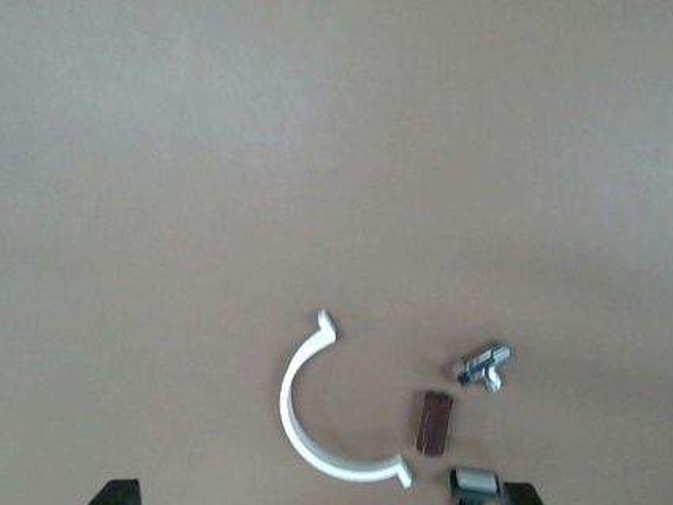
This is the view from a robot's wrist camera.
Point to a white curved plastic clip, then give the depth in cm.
290,418, 62 cm
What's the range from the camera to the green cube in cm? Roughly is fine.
This photo doesn't show any green cube.
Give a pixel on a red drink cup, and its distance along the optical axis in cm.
I'd need a view that shows the red drink cup, and this one doesn't.
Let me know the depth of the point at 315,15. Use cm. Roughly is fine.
About 58 cm
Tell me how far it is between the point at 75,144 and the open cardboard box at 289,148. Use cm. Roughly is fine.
No open cardboard box in view, so I can't say.
